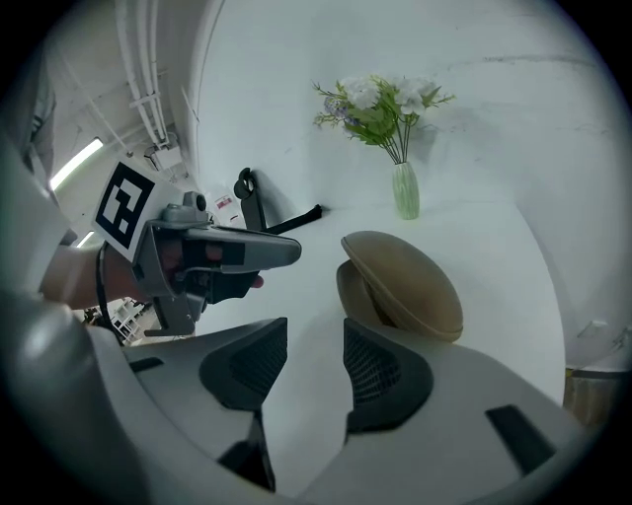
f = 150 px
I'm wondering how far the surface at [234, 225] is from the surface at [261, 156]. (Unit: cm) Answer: roughly 97.6 cm
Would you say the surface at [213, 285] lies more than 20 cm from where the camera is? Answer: no
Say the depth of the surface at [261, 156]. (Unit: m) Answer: The depth is 0.711 m.
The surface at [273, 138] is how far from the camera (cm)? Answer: 57.5 cm, roughly.
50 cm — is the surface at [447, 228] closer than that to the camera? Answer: yes
